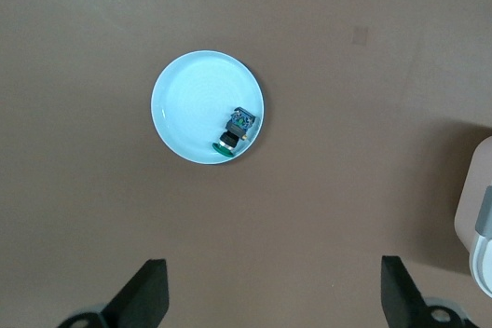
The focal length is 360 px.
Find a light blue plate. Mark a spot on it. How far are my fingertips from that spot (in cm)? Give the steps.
Where the fingertips would meet: pixel (276, 263), depth: about 16.4 cm
Light blue plate: pixel (201, 86), depth: about 59.6 cm
Forward = object depth - fingertip depth = 59.6 - 16.4 = 43.2 cm
Right of the fingertips: about -15.1 cm
Down from the fingertips: about -13.0 cm
Straight-line distance = sqrt(forward^2 + right^2 + down^2) = sqrt(43.2^2 + (-15.1)^2 + (-13.0)^2) = 47.6 cm
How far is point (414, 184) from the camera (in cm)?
60.8
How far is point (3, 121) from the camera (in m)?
0.62
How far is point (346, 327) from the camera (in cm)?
64.4
